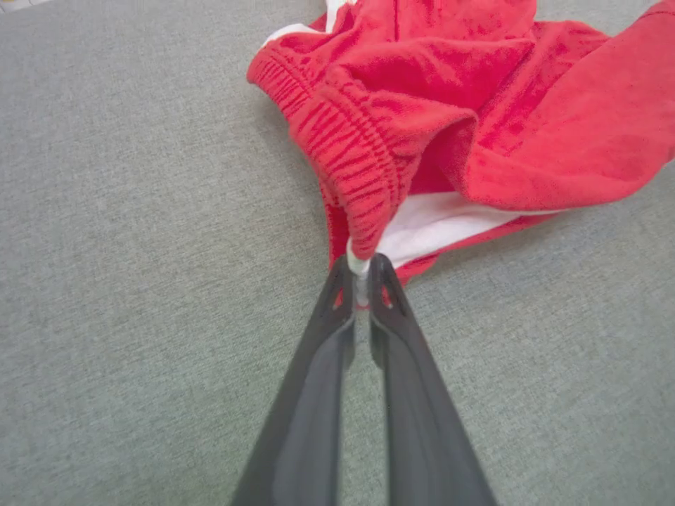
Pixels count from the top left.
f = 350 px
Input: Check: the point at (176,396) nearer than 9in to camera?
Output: yes
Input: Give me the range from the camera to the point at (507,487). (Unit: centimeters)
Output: 13.3cm
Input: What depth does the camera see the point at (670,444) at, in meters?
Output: 0.141m
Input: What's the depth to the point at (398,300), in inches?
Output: 3.4in
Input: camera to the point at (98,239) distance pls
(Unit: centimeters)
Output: 16.3cm
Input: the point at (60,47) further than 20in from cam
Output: no
